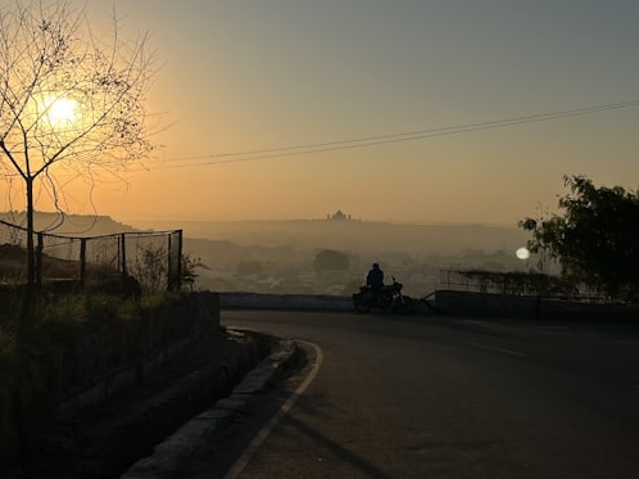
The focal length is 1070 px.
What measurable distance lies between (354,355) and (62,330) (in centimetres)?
1155

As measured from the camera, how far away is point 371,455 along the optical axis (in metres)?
10.3

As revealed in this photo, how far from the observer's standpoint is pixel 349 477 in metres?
9.27

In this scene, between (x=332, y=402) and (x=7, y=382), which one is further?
(x=332, y=402)

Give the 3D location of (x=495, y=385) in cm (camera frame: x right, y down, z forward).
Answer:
(263, 218, 1630)

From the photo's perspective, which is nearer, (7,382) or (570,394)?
(7,382)

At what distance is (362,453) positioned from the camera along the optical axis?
1042cm

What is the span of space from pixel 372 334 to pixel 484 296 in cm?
1712

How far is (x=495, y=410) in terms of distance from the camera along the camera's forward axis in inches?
530

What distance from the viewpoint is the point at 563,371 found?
18686 millimetres

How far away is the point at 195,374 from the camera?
16194 mm

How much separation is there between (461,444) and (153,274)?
15027 mm

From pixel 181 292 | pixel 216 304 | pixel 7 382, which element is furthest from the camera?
pixel 216 304

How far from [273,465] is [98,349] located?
3.40 meters

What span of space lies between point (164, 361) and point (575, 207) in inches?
1182

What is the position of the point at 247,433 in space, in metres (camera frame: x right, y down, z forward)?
(-0.79, 2.10, 11.78)

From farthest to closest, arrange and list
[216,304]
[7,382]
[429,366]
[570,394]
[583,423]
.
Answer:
[216,304] → [429,366] → [570,394] → [583,423] → [7,382]

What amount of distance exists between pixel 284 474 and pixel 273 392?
6.57 meters

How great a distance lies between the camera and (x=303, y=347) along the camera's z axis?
82.6 feet

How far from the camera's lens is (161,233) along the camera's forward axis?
2371cm

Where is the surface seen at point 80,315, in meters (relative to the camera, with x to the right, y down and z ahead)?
(-2.92, 0.92, 13.08)

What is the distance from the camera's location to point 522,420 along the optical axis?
12577 millimetres
